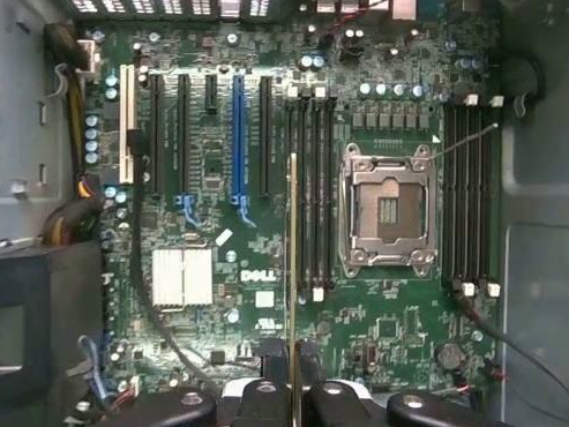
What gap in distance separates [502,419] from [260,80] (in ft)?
1.07

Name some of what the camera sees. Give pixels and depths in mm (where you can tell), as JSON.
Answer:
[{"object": "ram", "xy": [291, 257]}, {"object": "motherboard", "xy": [391, 326], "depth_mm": 365}]

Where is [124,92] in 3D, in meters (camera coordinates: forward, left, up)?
(0.320, 0.116, 0.087)

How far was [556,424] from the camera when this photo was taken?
312 mm

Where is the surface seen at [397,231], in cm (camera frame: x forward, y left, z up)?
(35.9, -8.7, -1.4)

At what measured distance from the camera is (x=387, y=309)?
14.32 inches

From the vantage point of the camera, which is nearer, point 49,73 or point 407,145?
point 49,73

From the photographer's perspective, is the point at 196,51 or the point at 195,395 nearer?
the point at 195,395

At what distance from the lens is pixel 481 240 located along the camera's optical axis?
36.6 centimetres

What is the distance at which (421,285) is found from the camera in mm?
366

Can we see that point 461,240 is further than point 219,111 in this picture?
Yes

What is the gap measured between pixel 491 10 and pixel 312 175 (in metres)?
0.20

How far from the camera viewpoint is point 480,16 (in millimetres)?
366

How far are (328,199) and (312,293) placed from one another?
2.86 inches

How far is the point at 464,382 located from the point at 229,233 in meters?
0.22

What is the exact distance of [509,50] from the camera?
1.176 ft

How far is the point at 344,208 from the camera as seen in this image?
349 mm

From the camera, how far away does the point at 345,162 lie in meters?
0.35
